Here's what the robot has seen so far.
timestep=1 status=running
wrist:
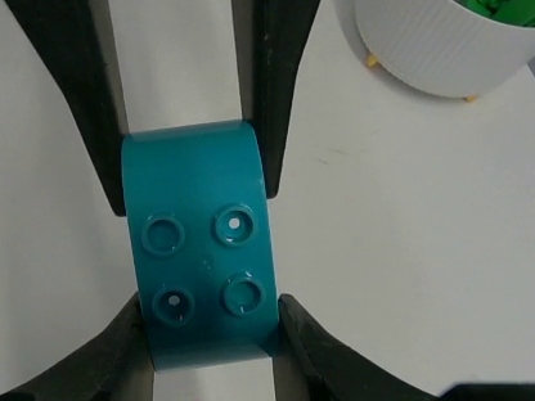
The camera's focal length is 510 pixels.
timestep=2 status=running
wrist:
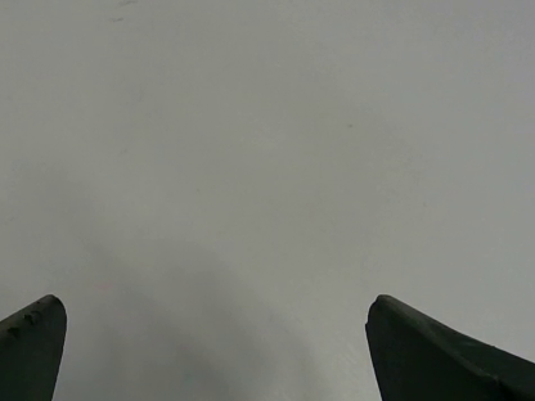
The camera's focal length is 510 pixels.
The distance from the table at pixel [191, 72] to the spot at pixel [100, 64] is 2.4 inches.
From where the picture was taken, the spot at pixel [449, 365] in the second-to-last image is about 13.0 inches away.
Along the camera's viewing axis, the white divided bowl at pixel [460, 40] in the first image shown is 14.3 inches out.
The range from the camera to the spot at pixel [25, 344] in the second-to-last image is 10.5 inches.
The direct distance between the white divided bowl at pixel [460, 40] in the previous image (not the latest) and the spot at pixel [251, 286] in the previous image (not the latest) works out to 12.2 inches.
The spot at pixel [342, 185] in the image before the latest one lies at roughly 14.6 inches from the camera.
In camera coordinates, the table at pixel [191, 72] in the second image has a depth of 13.3 inches.
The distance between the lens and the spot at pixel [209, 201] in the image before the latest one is 4.4 inches.
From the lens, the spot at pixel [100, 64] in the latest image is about 13.3 inches away.
